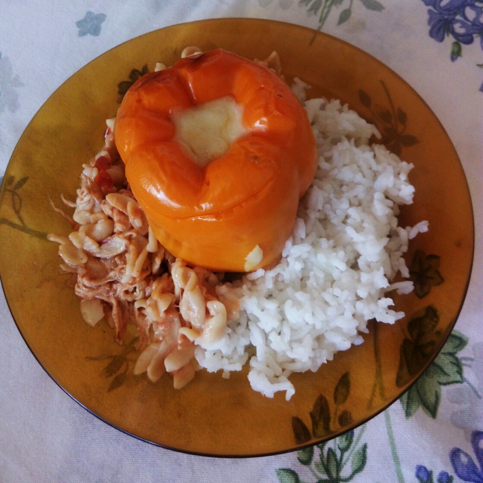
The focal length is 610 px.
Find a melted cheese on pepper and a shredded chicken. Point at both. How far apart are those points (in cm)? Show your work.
Melted cheese on pepper: at (209, 128), depth ≈ 26.2 cm
Shredded chicken: at (138, 274), depth ≈ 27.8 cm
Offset in the image plane ≈ 7.2 cm
Depth offset = 27.8 - 26.2 = 1.6 cm
Distance = √(offset in the image plane² + depth offset²) = √(7.2² + 1.6²) = 7.4 cm
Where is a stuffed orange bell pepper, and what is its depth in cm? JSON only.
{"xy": [222, 176], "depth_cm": 24.6}
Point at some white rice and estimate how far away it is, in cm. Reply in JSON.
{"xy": [323, 260], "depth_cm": 28.4}
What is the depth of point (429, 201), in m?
0.292
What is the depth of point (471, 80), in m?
0.346
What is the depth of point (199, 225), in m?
0.254
